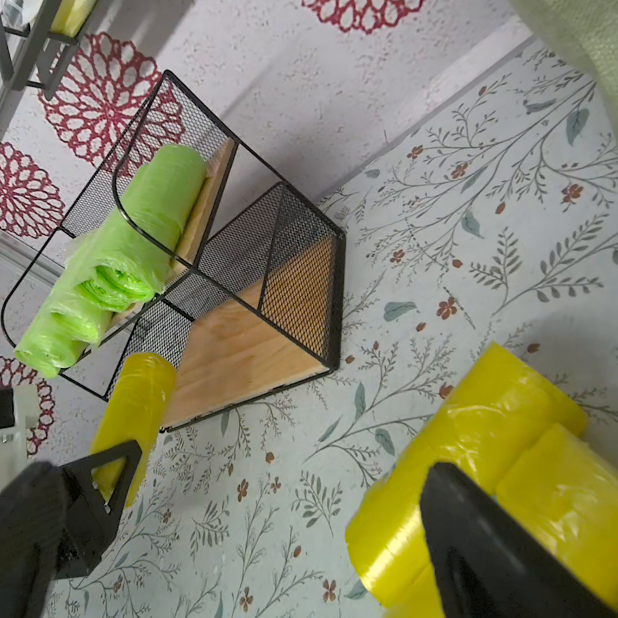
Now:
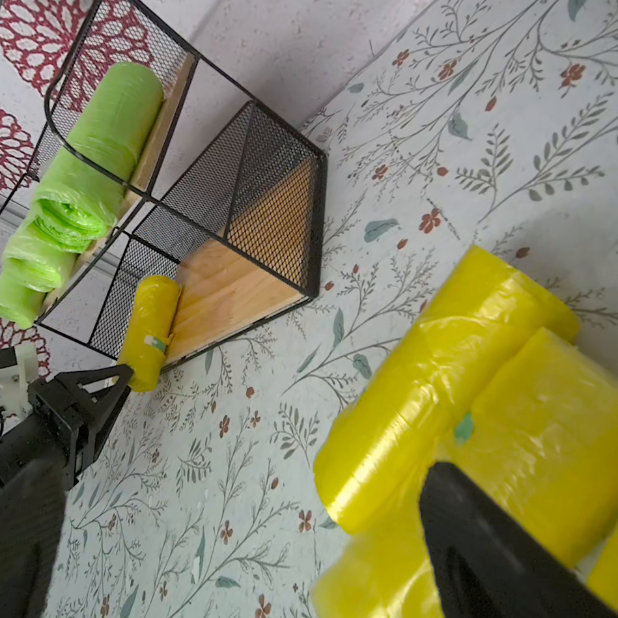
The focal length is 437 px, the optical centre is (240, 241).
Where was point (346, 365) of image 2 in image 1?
[368, 438]
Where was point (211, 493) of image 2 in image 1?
[230, 558]
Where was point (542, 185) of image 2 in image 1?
[548, 288]
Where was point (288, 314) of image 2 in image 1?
[309, 383]
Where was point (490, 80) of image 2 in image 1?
[499, 186]
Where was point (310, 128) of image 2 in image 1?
[328, 204]
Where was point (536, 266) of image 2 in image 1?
[546, 362]
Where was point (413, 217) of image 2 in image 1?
[430, 302]
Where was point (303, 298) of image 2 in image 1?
[324, 369]
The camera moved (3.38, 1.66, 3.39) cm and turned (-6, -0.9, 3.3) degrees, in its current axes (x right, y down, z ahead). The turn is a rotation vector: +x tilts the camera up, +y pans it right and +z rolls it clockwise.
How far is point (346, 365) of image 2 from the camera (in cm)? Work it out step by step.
Match in image 1: (368, 438)
Lens distortion: small, but non-square pixels can throw off triangulation
Depth by eye ≈ 30.2 cm
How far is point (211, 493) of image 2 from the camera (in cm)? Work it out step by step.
Match in image 1: (230, 558)
Lens distortion: small, but non-square pixels can throw off triangulation
Depth by eye ≈ 36.3 cm
